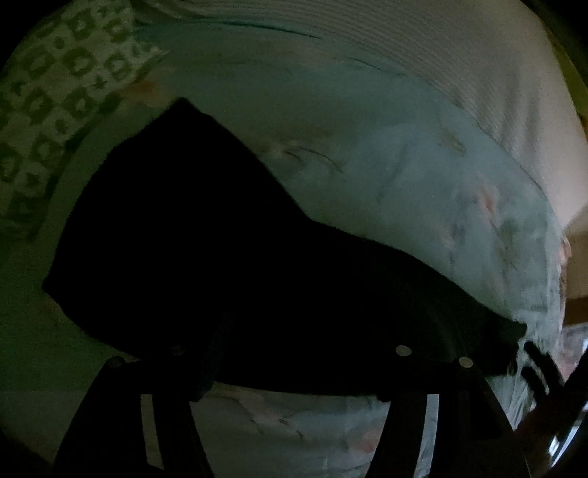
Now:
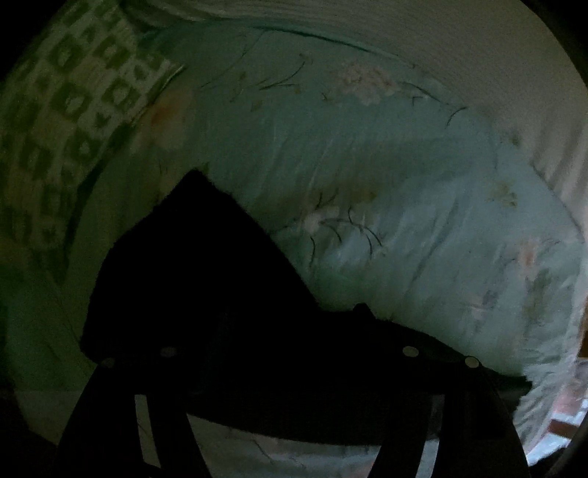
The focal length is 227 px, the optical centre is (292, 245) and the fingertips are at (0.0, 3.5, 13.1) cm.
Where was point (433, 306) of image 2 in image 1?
[402, 230]
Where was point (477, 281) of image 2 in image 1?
[440, 214]
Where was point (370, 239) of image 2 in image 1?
[330, 166]
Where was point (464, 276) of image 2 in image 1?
[426, 208]
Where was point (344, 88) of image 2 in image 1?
[300, 62]
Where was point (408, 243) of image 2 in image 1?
[365, 172]
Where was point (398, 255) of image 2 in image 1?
[358, 181]
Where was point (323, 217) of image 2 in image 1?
[286, 148]
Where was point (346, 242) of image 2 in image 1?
[309, 166]
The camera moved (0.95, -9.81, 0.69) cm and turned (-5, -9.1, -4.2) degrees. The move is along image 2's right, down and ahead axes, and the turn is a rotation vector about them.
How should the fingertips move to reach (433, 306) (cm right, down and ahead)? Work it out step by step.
Same point in image 1: (402, 230)
Lens distortion: too large to triangulate
Depth ≈ 21.5 cm
Right of the camera ≈ 16.0 cm
Down from the camera ≈ 7.0 cm
Offset = (right, down, depth) - fingertips = (16.0, 7.0, 21.5) - (0.0, 3.5, 13.1) = (16.0, 3.5, 8.4) cm
Is that point where the fingertips would close? no
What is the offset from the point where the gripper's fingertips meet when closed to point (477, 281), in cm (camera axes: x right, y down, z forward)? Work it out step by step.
Same point in image 1: (440, 214)
Lens distortion: too large to triangulate
Depth ≈ 19.7 cm
Right of the camera ≈ 21.5 cm
Down from the camera ≈ 4.2 cm
Offset = (right, down, depth) - fingertips = (21.5, 4.2, 19.7) - (0.0, 3.5, 13.1) = (21.5, 0.7, 6.6) cm
Is that point where the fingertips would close? no
